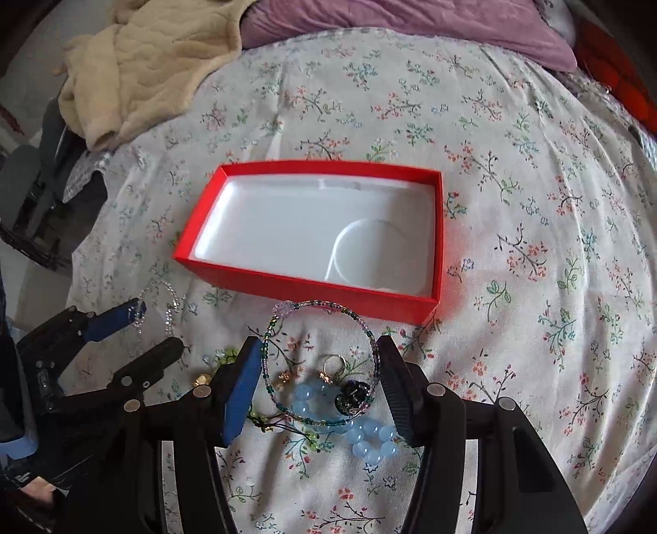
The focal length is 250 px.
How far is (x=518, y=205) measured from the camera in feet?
0.565

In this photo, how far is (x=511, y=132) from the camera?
0.624 feet

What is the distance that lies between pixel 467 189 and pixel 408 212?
8.4cm

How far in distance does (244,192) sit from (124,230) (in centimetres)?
27.0

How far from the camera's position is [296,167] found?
7.08 inches

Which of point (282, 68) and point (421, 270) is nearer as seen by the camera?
point (421, 270)

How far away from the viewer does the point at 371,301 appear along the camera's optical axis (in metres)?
0.138

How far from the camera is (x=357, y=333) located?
172 mm

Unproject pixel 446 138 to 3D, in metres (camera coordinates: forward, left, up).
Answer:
(0.208, -0.130, 0.144)

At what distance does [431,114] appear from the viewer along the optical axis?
0.223 m

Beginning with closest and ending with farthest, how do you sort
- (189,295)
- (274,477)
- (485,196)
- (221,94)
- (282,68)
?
(274,477), (485,196), (189,295), (282,68), (221,94)

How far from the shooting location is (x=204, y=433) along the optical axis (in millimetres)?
56

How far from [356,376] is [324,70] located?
361mm

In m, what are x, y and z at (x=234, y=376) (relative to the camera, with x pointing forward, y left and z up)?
(0.084, 0.032, -0.036)

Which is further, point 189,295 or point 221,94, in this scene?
point 221,94

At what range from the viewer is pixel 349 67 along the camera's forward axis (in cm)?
24.9

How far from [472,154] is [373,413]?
0.810 ft

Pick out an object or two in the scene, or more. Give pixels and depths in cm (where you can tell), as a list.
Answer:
- ring [334, 362]
- black charm [352, 395]: 14.7 cm
- light blue bead bracelet [369, 442]
- green bead bracelet [223, 356]
- thin multicoloured bead bracelet [324, 306]
- floral bedspread [534, 246]: 15.7 cm
